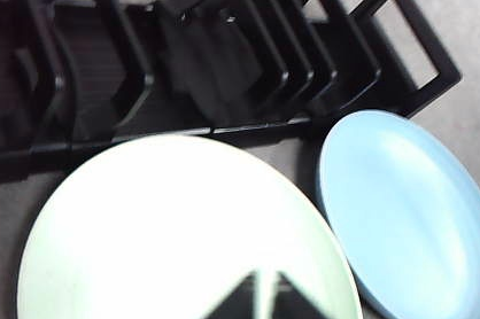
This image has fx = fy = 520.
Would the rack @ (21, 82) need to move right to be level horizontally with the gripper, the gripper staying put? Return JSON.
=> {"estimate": true}
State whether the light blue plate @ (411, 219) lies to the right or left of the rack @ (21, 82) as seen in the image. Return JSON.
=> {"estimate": "right"}
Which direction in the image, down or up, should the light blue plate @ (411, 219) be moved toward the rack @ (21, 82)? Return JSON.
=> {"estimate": "up"}
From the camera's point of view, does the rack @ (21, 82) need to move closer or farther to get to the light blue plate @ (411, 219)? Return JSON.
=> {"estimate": "farther"}
